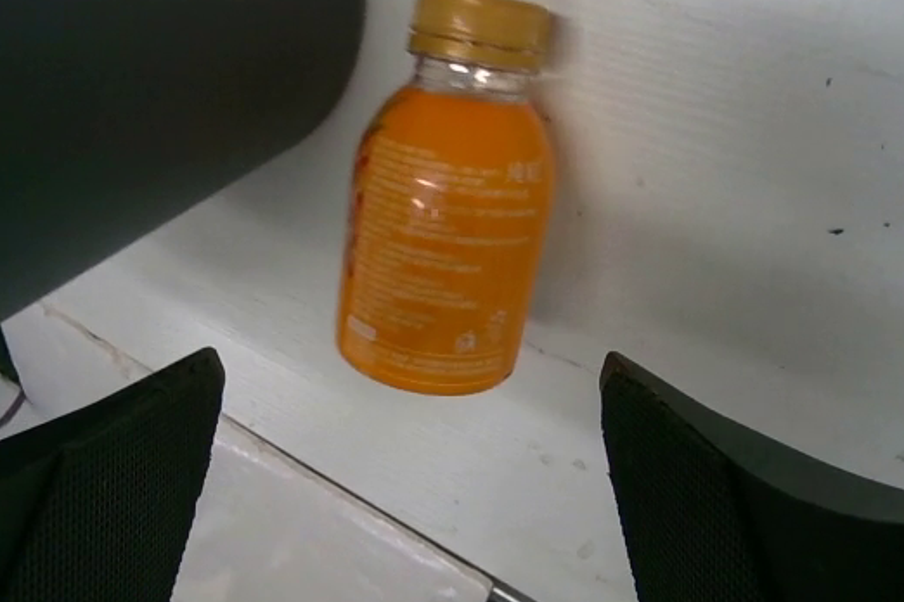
**Which way to the bin at (92, 89) from the tool tip, left or right? Reply in plain English.**
Left!

**How far must I translate sideways so my jaws align with the orange bottle at (447, 237), in mm? Reply in plain English.**
It comes to 8 millimetres right.

**30 millimetres forward along the gripper axis — would that still leave it short of the orange bottle at (447, 237)? True or false?**
true

**Suppose you drive the end effector forward by 20 millimetres. Would you still come up short of the bin at (92, 89)? True or false?**
true

